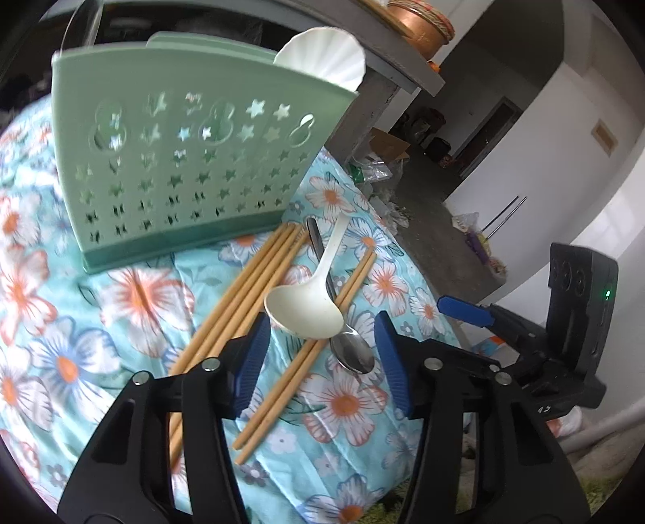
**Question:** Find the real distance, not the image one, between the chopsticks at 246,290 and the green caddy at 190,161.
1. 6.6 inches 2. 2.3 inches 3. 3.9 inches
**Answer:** 3.

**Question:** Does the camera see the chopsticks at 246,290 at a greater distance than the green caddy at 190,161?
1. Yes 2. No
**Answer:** 1.

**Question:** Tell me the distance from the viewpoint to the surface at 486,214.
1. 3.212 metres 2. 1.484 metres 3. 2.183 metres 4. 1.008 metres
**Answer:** 3.

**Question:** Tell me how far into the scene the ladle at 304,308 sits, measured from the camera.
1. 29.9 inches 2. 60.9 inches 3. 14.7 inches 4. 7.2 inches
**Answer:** 4.

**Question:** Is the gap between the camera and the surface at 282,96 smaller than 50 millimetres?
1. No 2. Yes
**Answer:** 1.

